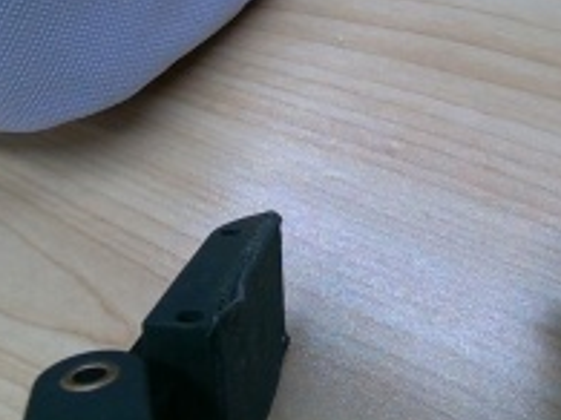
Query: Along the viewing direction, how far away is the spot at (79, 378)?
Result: It's roughly 0.068 m from the lens.
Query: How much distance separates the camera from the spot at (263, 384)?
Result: Around 0.083 m.
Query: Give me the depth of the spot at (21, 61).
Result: About 0.116 m.
